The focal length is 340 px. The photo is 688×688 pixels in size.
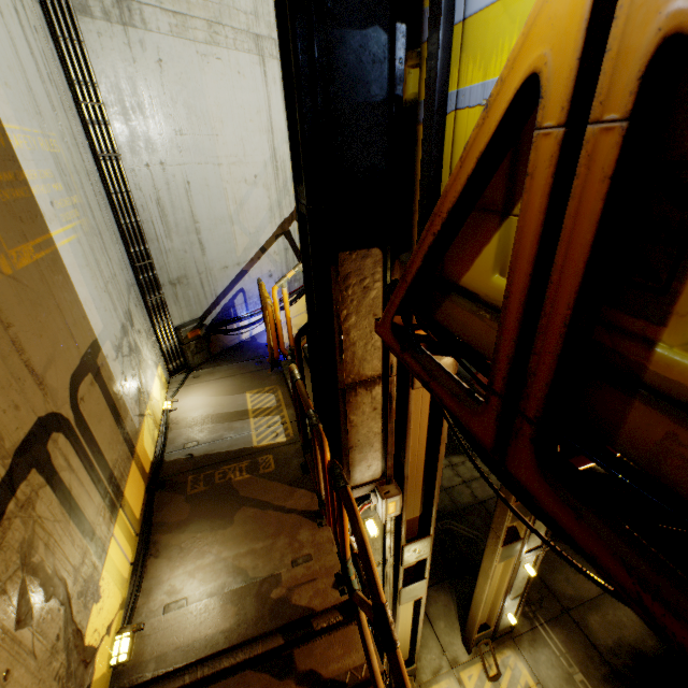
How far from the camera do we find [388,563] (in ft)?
15.1

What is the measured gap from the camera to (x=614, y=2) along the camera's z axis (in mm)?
753

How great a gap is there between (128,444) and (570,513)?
13.5 ft

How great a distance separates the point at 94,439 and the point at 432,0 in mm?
3768

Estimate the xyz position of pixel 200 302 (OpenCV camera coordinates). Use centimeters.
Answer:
(-261, -75, 625)

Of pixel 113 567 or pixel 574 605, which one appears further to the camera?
pixel 574 605

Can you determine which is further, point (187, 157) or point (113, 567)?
point (187, 157)

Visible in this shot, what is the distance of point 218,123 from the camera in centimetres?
570

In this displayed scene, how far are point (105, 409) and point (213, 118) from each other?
15.9 feet

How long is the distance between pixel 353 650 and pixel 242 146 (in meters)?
7.14

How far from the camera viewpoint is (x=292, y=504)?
3742 mm

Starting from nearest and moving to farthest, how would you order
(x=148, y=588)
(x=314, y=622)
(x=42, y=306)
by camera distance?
(x=42, y=306)
(x=314, y=622)
(x=148, y=588)

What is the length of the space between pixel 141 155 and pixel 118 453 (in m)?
4.11

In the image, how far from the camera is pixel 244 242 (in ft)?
21.9

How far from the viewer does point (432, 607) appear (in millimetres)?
7996

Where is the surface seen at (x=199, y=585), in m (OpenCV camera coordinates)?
(-1.29, 2.15, 3.07)

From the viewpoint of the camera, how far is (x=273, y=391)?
5578mm

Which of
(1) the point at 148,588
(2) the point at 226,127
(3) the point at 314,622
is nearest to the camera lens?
(3) the point at 314,622

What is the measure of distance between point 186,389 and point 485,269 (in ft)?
18.0

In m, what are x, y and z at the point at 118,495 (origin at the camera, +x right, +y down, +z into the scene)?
(-2.16, 1.45, 3.29)

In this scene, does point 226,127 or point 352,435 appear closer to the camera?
point 352,435

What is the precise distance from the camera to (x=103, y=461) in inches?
123

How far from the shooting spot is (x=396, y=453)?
377 cm
